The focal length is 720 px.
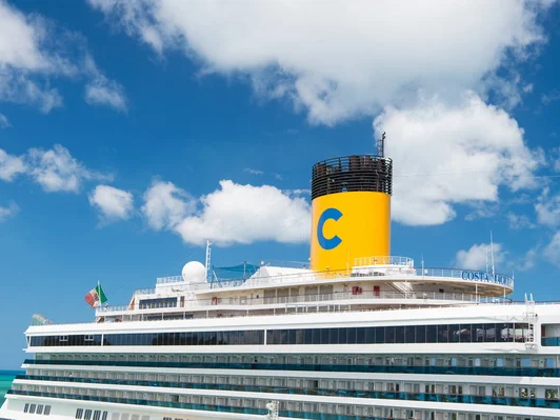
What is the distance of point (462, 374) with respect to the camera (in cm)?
3178

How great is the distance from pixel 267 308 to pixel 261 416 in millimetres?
6737

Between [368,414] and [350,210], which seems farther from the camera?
[350,210]

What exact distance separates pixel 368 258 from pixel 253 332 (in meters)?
8.02

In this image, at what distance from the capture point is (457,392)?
31.9 m

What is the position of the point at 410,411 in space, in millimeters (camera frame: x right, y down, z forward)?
(6042, 9345, 33258)

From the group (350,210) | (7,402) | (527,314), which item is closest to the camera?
(527,314)

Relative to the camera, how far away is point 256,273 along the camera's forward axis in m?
46.8

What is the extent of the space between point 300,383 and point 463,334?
10.0 metres

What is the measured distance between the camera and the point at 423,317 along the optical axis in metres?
33.4

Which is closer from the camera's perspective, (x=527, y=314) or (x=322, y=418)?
(x=527, y=314)

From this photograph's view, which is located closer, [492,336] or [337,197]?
[492,336]

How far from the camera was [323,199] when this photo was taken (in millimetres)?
44848

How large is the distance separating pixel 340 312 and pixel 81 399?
2227cm

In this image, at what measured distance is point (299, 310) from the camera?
41408 mm

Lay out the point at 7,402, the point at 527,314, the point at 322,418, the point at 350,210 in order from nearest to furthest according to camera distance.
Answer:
the point at 527,314 < the point at 322,418 < the point at 350,210 < the point at 7,402

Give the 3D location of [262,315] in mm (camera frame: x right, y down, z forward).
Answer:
(-1036, 6287, 42717)

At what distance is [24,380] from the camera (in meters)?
55.4

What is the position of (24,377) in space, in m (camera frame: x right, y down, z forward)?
(-19.99, 13.11, 56.00)

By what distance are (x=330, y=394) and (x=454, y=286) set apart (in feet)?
30.5

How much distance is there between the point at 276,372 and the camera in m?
39.0

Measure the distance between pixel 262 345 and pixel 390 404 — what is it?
8625 mm

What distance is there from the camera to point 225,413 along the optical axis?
133ft
